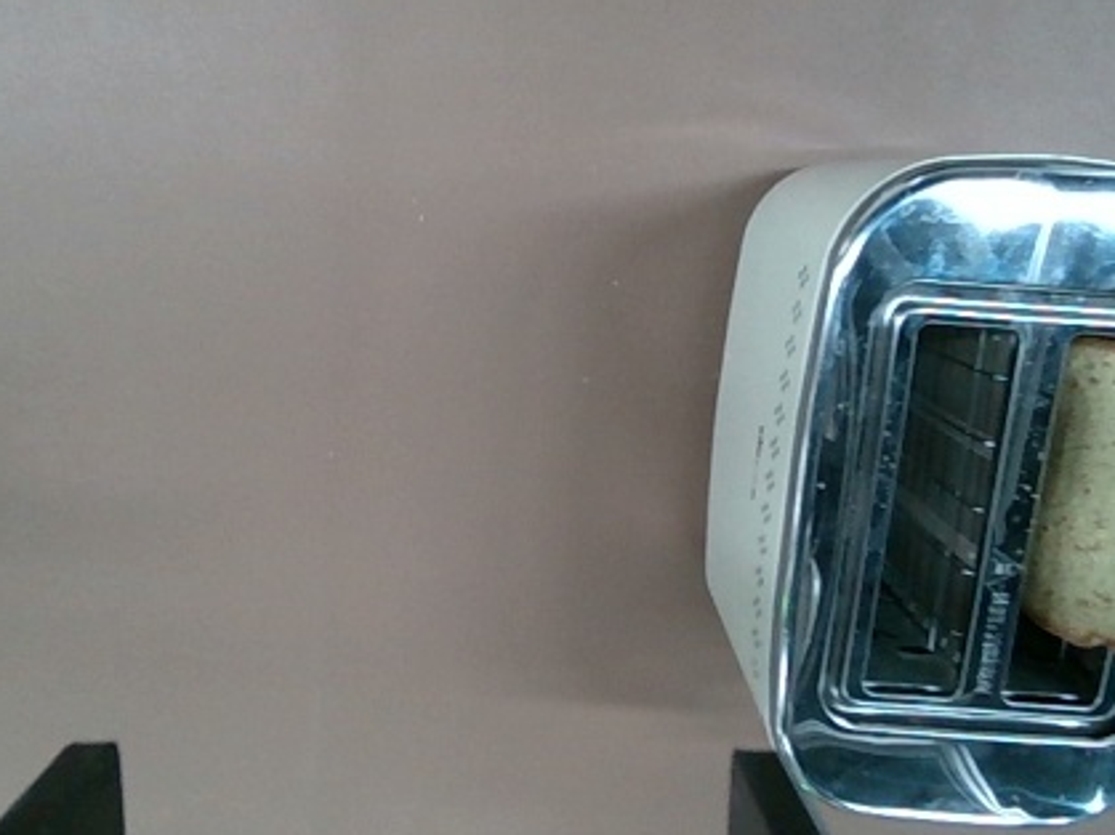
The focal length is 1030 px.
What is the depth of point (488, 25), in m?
0.507
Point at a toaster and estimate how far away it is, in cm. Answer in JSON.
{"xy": [914, 299], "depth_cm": 34.9}
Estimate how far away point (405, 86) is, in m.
0.514
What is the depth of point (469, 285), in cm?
53.4
